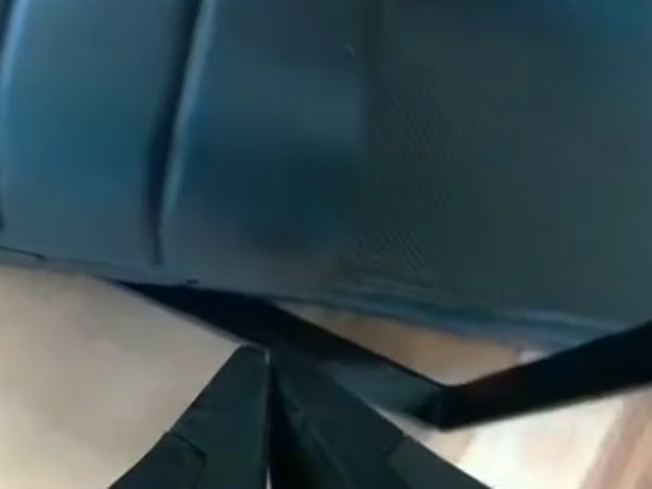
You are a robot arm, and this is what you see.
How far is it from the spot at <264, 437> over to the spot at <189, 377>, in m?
0.063 m
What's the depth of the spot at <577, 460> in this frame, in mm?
162 mm
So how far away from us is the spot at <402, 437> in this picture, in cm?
7.6 cm
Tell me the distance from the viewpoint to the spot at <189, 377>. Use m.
0.134 m
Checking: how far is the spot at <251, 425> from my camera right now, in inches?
3.0 in
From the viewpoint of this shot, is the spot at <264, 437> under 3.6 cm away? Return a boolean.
False
